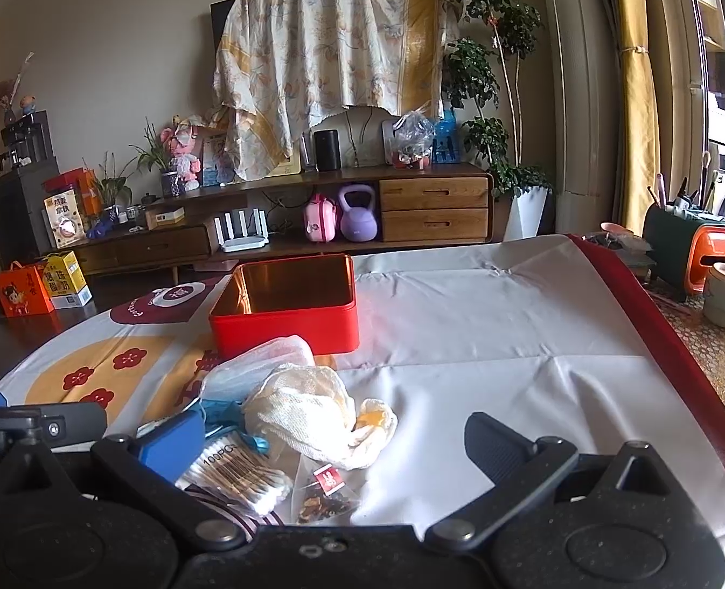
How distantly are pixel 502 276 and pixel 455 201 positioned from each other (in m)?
1.181

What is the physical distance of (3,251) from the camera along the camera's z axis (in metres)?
1.809

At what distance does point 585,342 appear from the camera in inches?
17.73

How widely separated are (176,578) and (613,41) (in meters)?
2.061

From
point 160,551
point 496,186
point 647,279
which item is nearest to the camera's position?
point 160,551

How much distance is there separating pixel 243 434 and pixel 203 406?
0.263ft

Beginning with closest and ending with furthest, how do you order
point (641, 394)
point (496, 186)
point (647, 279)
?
point (641, 394) < point (647, 279) < point (496, 186)

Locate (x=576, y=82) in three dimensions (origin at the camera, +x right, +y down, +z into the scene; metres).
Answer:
(0.973, -0.966, 1.442)

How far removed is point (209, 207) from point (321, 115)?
72.2 centimetres

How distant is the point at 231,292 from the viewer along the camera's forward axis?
1.822ft

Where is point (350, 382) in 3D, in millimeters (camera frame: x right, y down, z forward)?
(-12, 92, 413)

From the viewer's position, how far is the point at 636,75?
3.936 ft

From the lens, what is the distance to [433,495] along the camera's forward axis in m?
0.281

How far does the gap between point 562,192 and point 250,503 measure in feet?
6.369

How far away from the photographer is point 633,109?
4.140ft

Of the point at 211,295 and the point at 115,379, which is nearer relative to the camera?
the point at 115,379

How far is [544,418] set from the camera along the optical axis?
13.57 inches

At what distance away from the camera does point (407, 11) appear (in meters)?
1.593

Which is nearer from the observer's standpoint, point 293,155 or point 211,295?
point 211,295

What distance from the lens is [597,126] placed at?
1471 millimetres

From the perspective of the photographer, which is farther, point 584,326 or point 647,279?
point 647,279

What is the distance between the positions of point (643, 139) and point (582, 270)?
1.294 metres

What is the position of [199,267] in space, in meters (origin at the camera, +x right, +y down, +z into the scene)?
(-0.898, -0.158, 2.094)
